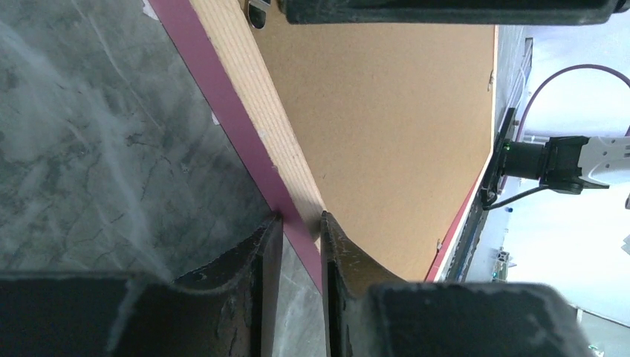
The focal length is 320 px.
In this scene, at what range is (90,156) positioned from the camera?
0.089 m

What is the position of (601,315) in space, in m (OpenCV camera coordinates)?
(1.931, 0.908, 2.135)

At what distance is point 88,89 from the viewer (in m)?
0.086

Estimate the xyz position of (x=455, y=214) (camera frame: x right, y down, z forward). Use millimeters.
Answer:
(166, 40, 374)

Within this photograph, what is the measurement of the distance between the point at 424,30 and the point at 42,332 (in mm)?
259

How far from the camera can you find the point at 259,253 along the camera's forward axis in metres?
0.094

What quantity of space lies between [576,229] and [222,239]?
2.554 meters

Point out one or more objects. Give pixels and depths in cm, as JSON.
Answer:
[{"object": "board", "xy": [386, 134], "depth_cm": 21.3}, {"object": "table", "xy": [89, 149], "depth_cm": 8.9}]

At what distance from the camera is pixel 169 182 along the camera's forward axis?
10.9cm

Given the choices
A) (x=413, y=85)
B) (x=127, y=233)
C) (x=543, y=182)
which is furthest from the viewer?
(x=543, y=182)

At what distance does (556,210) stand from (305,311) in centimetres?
240.8

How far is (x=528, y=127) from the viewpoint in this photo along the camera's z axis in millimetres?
859

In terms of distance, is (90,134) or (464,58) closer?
(90,134)

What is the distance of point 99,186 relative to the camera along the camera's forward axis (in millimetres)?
93

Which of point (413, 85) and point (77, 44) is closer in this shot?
point (77, 44)

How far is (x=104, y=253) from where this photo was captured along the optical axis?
0.318 feet

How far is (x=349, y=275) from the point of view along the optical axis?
7.7cm

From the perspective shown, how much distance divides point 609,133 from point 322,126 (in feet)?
3.004
